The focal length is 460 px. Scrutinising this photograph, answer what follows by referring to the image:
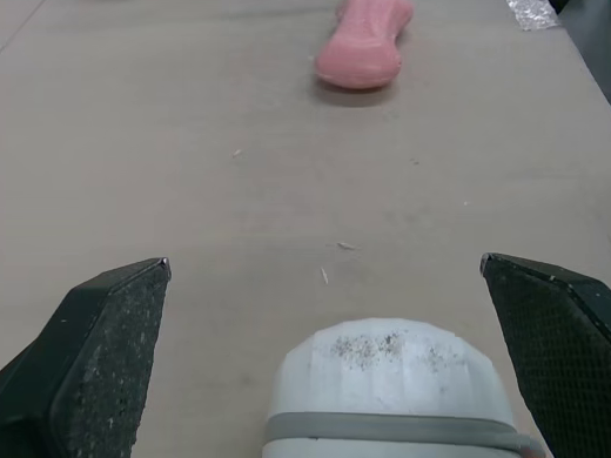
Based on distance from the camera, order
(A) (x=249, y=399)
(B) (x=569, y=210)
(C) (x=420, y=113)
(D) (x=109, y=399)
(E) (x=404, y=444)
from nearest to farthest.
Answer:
1. (D) (x=109, y=399)
2. (E) (x=404, y=444)
3. (A) (x=249, y=399)
4. (B) (x=569, y=210)
5. (C) (x=420, y=113)

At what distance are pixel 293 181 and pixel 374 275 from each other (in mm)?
65

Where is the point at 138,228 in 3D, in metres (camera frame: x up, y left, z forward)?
(0.000, 0.076, 0.210)

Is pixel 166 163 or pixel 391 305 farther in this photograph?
pixel 166 163

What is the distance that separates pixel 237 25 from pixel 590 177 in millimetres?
246

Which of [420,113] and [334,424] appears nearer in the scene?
[334,424]

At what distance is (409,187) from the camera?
0.210 m

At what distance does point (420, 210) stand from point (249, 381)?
0.333ft

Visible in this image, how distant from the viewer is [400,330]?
124 mm

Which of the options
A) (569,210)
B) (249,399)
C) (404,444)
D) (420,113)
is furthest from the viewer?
(420,113)

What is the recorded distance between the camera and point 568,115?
0.767ft

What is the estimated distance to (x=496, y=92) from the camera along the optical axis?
0.251 m

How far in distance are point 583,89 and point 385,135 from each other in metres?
0.113

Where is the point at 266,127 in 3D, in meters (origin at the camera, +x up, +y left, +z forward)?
(0.054, 0.021, 0.247)

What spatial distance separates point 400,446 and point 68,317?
7.5 cm

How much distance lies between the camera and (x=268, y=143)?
238 millimetres

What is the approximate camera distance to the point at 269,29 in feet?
1.045

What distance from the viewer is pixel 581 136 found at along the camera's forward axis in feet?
0.732

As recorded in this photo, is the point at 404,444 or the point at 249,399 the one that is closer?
the point at 404,444

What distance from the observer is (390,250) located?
0.188 m

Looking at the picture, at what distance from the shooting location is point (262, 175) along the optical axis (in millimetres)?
223

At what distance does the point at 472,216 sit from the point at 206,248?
0.375 ft

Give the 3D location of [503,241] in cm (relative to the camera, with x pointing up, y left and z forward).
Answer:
(-0.5, -8.0, 18.6)
